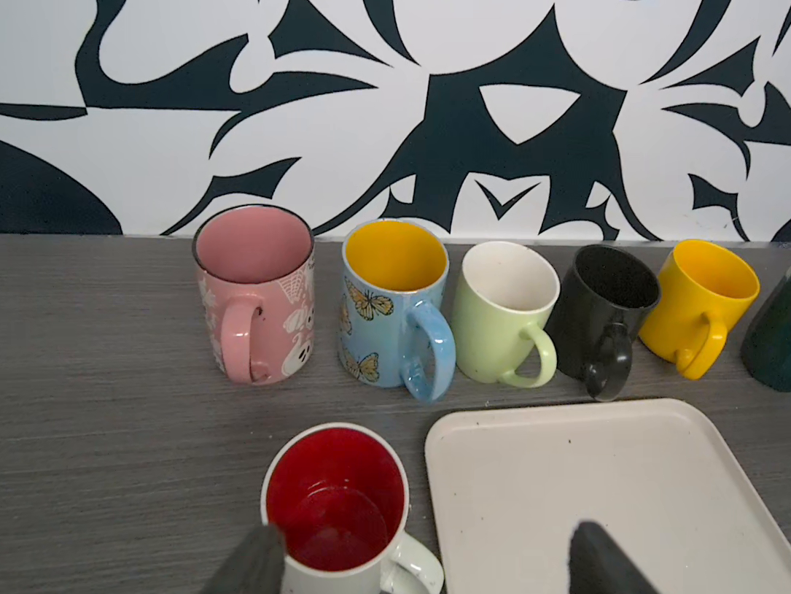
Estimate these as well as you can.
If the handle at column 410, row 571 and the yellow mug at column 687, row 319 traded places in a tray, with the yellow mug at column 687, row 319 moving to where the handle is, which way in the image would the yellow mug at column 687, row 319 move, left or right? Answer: left
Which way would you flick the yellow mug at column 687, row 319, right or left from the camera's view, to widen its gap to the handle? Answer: right
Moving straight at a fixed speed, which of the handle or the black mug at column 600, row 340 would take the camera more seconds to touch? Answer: the black mug
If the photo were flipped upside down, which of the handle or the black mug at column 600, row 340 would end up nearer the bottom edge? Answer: the black mug
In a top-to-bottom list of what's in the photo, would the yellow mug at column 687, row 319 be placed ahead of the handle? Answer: yes
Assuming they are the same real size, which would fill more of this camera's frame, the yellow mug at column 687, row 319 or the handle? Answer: the handle
